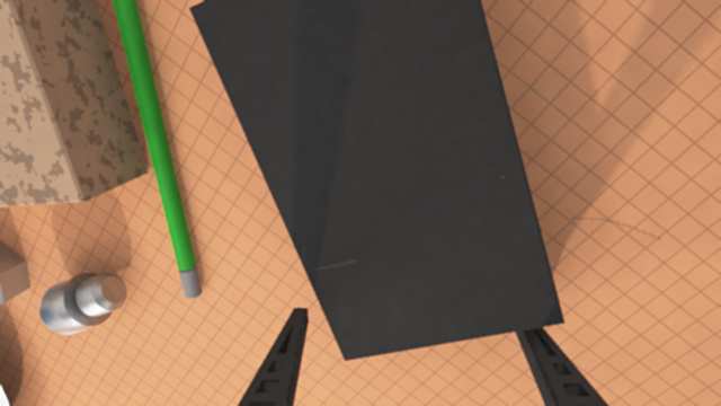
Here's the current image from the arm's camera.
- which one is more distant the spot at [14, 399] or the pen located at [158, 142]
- The spot at [14, 399].
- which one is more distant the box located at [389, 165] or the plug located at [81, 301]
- The plug.
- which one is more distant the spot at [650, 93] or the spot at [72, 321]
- The spot at [72, 321].
